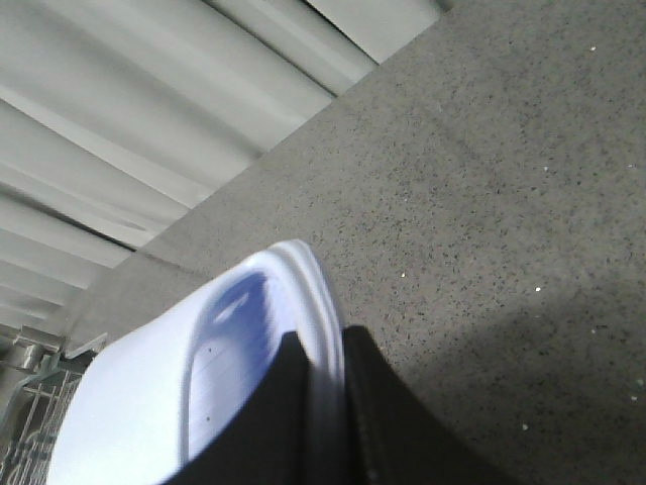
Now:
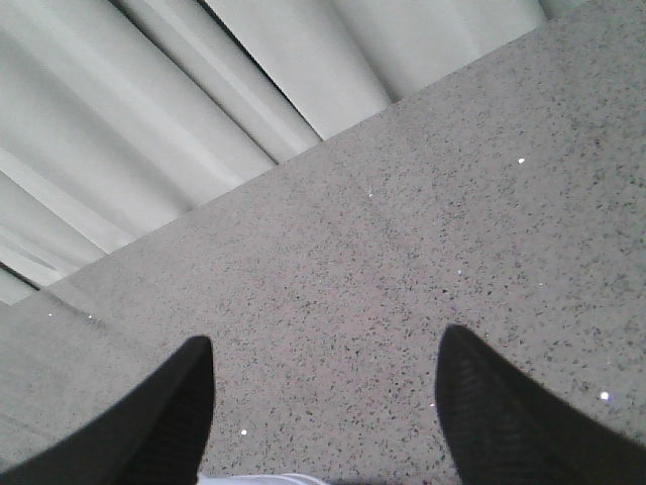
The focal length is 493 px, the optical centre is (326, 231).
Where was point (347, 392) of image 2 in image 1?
[453, 291]
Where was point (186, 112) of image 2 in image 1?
[243, 62]
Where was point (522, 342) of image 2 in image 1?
[617, 221]
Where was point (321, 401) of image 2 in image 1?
[430, 302]
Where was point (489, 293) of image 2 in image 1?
[578, 183]
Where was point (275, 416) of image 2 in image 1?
[389, 321]
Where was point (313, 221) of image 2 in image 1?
[386, 146]
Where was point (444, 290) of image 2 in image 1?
[533, 188]
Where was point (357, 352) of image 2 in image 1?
[456, 256]
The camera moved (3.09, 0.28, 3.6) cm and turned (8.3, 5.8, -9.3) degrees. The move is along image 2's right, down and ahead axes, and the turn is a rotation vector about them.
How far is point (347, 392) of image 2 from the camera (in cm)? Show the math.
Same point in image 1: (453, 291)
Lens distortion: small
With the camera's turn undone = (453, 291) rotated by (-8.3, -5.8, 9.3) degrees = (387, 379)
Disparity in x = 387 − 347 = 40 px
Pixels from centre = 387 − 326 = 61 px
Depth = (focal length × move right − pixels from centre × move ahead) ÷ disparity = (493 × 3.09 − 61 × 3.6) ÷ 40 = (1523.37 − 219.6) ÷ 40 = 1303.77 ÷ 40 = 32.6 cm
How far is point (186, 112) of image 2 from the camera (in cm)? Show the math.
Same point in image 1: (243, 62)
Lens distortion: small
With the camera's turn undone = (243, 62) rotated by (-8.3, -5.8, 9.3) degrees = (218, 121)
Disparity in x = 218 − 186 = 32 px
Pixels from centre = 218 − 326 = -108 px
Depth = (focal length × move right − pixels from centre × move ahead) ÷ disparity = (493 × 3.09 − (-108) × 3.6) ÷ 32 = (1523.37 − (-388.8)) ÷ 32 = 1912.17 ÷ 32 = 59.8 cm
